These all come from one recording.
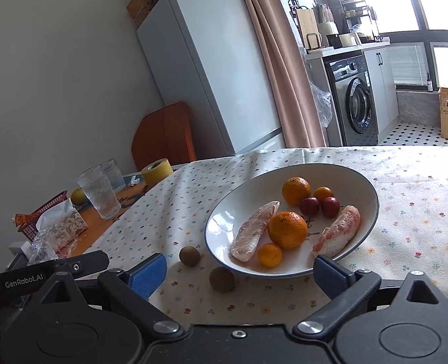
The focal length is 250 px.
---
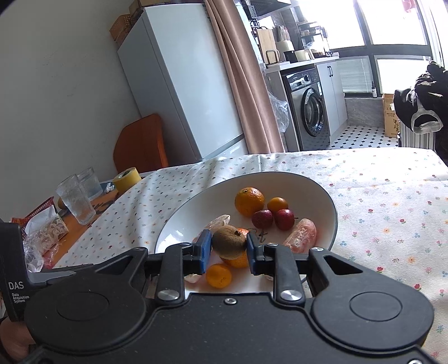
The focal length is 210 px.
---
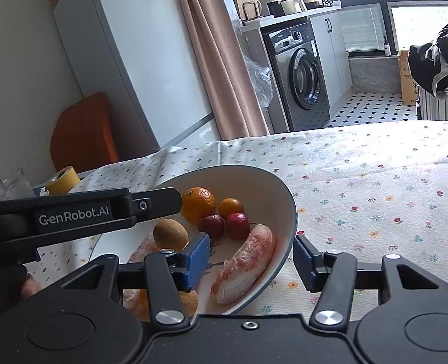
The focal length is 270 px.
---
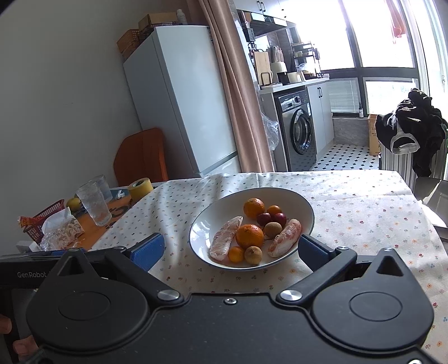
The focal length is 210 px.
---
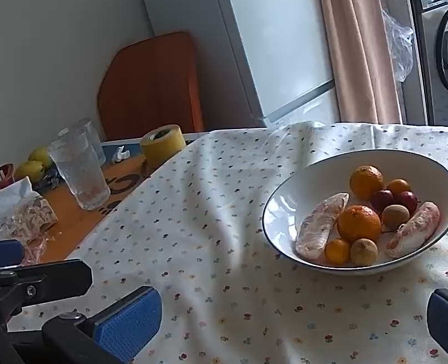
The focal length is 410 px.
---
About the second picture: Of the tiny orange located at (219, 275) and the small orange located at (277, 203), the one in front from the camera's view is the tiny orange.
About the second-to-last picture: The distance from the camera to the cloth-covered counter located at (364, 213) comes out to 312 mm.
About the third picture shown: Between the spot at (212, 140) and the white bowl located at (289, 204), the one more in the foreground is the white bowl located at (289, 204).
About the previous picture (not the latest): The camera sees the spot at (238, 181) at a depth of 560 mm.
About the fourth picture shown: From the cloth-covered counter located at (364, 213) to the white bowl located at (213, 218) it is 279 mm.
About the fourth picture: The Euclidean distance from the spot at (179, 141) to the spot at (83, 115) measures 707 mm.
